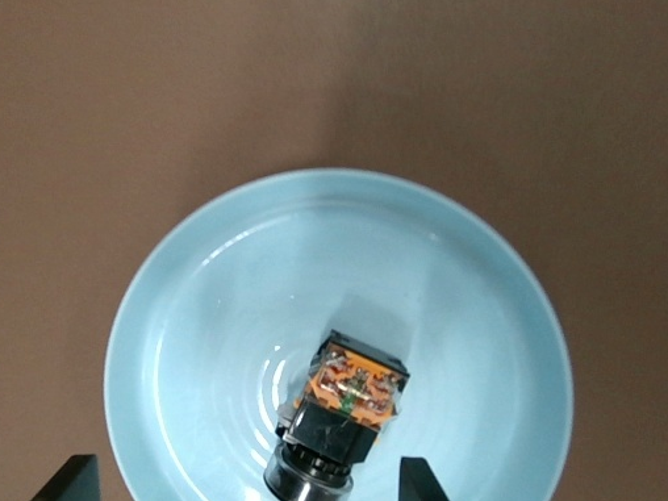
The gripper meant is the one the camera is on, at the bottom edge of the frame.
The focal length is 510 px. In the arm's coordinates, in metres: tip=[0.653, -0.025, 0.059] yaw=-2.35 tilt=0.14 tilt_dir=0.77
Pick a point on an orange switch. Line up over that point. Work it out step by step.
Orange switch: pixel (337, 426)
Going straight down, the gripper lands at: (271, 437)
Offset right in the picture ≈ 0.027 m
Offset up in the picture ≈ 0.008 m
Picture right, in the arm's axes = (cos(yaw), sin(yaw)) = (cos(-2.35), sin(-2.35)) = (-0.703, -0.711)
Picture up, in the arm's axes = (-sin(yaw), cos(yaw)) = (0.711, -0.703)
Move = offset right · picture right + offset up · picture up = 0.027 · (-0.703, -0.711) + 0.008 · (0.711, -0.703) = (-0.013, -0.025) m
Target = tip + move = (0.653, -0.025) + (-0.013, -0.025) = (0.640, -0.050) m
Length of the move = √((-0.013)² + (-0.025)²) = 0.028 m
Already lined up (within 0.02 m)? 0.028 ≥ 0.02, so no
